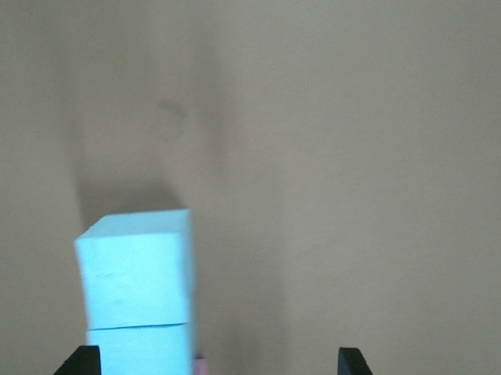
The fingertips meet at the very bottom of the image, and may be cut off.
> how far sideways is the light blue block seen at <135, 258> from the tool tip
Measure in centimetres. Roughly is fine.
Left by 5 centimetres
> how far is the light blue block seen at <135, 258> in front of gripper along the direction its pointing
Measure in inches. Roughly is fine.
3 inches
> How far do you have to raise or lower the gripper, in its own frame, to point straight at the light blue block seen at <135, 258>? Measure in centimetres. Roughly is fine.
Up by 3 centimetres
